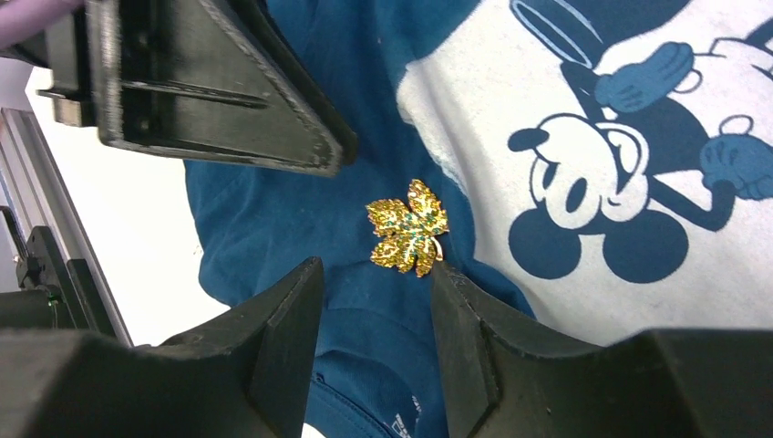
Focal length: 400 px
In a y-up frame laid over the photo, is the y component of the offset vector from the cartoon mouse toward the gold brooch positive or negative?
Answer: negative
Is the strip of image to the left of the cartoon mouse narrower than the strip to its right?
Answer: no
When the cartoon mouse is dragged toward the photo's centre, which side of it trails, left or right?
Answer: right
